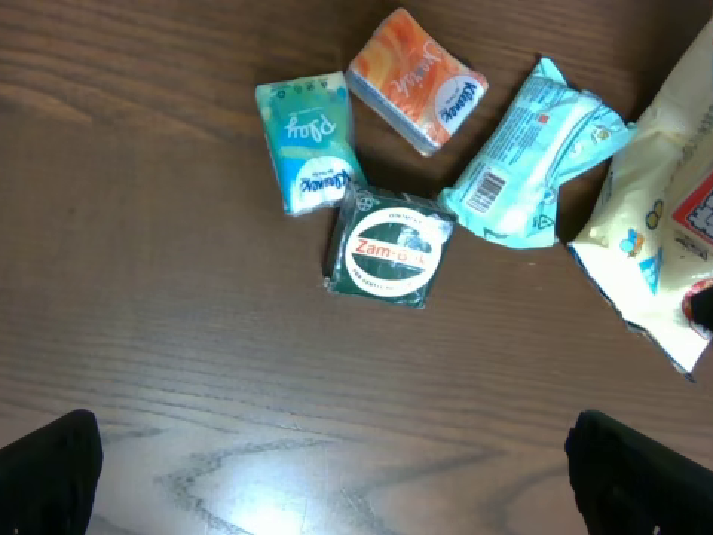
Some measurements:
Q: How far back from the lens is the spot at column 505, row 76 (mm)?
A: around 330 mm
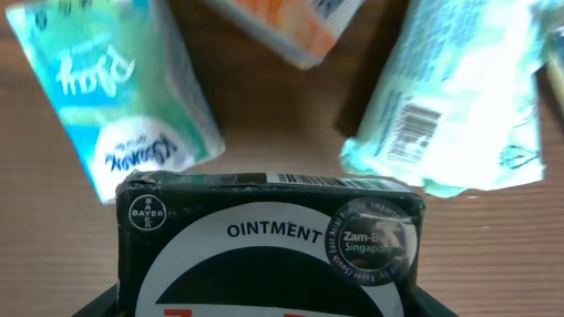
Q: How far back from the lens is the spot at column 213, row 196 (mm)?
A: around 70 mm
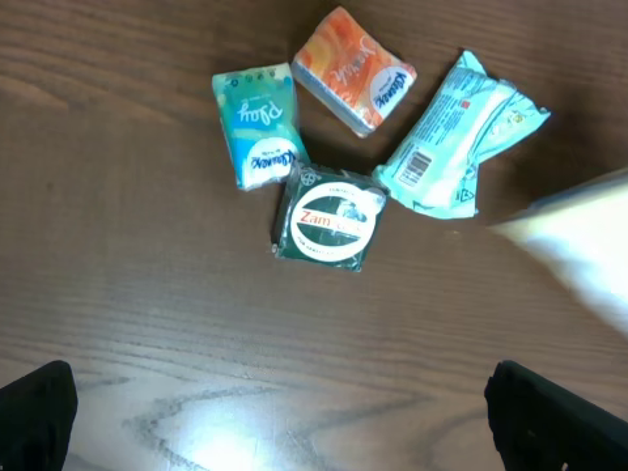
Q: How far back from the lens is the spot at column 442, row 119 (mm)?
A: around 301 mm
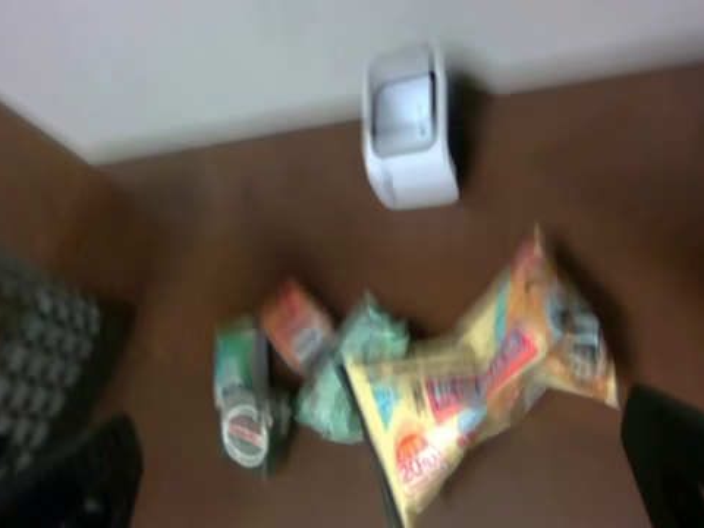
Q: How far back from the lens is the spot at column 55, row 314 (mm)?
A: around 562 mm
